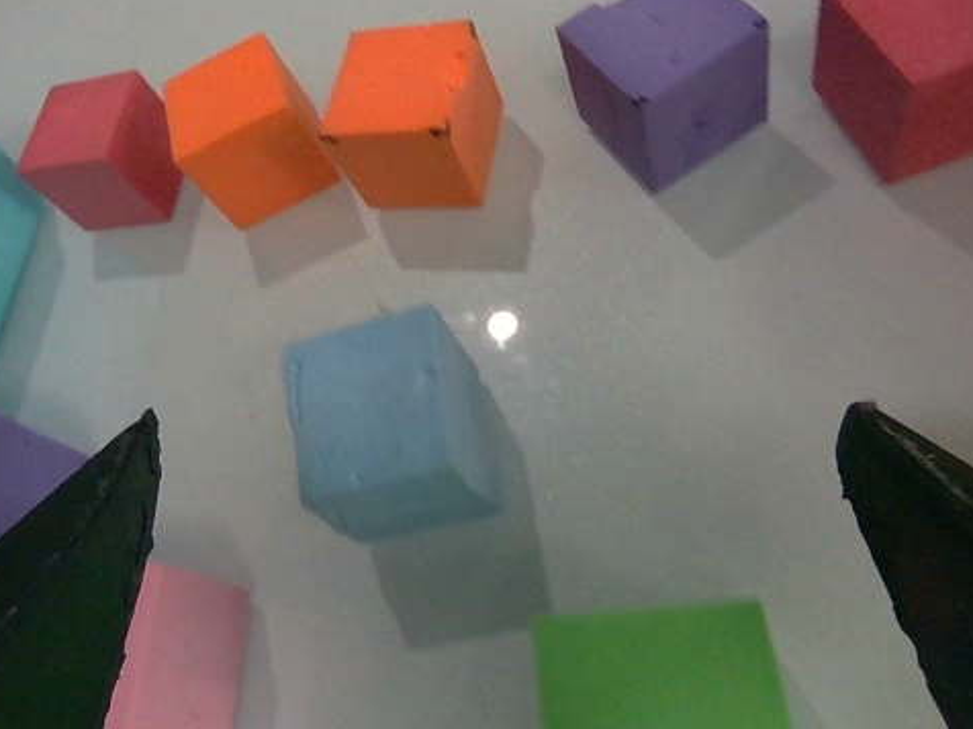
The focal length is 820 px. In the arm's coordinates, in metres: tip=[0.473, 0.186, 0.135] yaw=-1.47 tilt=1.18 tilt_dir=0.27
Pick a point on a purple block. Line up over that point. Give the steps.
Purple block: at (667, 64)
Going straight down, the gripper lands at: (634, 645)
Gap right in the image ≈ 0.045 m
Gap up in the image ≈ 0.200 m
Image right, in the arm's axes = (cos(yaw), sin(yaw)) = (cos(-1.47), sin(-1.47)) = (0.101, -0.995)
Image up, in the arm's axes = (-sin(yaw), cos(yaw)) = (0.995, 0.101)
Move = gap right · image right + gap up · image up = 0.045 · (0.101, -0.995) + 0.200 · (0.995, 0.101) = (0.204, -0.025) m
New position = tip + move = (0.473, 0.186) + (0.204, -0.025) = (0.677, 0.161) m
Length of the move = √(0.204² + (-0.025)²) = 0.206 m
Lined up before the move (within 0.02 m)? 0.206 ≥ 0.02, so no
